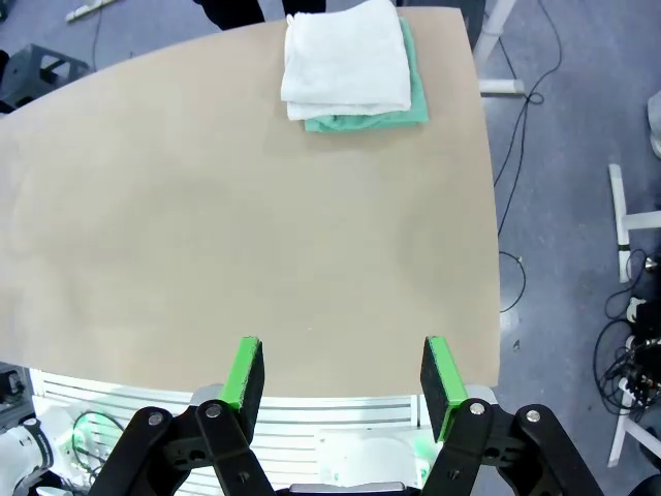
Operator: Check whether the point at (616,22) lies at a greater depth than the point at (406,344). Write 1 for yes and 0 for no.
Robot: 1
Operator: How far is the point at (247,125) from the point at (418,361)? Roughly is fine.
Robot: 43 cm
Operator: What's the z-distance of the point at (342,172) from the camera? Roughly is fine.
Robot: 52 cm
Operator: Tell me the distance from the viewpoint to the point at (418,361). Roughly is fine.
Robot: 51 cm
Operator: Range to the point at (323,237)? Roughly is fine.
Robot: 52 cm
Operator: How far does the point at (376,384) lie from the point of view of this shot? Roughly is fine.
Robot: 51 cm
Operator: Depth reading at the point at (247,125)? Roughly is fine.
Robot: 53 cm
